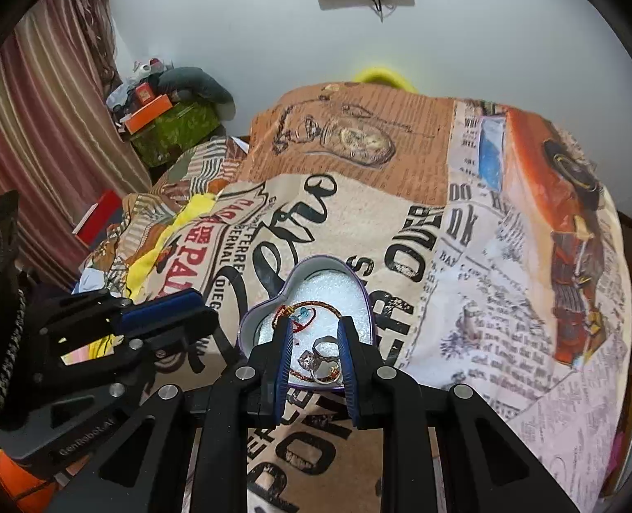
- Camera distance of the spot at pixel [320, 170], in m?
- 0.326 meters
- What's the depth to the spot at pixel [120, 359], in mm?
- 79 millimeters
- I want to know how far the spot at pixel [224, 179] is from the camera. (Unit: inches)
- 30.6 inches
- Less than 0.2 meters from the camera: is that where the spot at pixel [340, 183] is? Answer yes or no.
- no
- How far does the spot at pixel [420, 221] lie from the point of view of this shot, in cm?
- 24.3 centimeters
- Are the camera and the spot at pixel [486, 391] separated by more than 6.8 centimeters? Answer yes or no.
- yes
